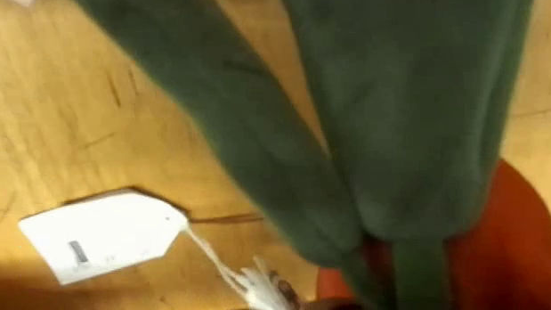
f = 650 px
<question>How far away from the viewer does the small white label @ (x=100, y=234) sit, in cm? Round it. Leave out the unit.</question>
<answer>23</answer>
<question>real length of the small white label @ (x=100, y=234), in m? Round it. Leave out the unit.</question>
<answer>0.05</answer>
